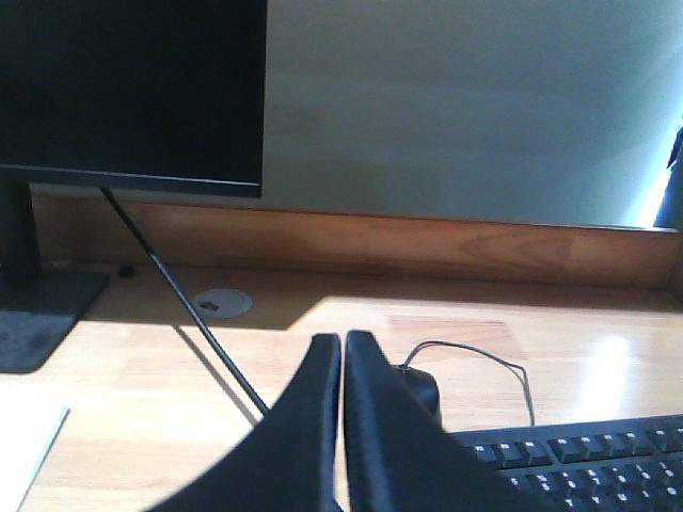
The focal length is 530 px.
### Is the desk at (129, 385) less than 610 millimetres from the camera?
yes

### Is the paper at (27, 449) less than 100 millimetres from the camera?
no

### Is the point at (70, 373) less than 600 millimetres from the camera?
yes

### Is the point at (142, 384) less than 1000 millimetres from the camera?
yes

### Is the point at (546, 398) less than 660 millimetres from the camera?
yes

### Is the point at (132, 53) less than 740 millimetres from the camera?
yes

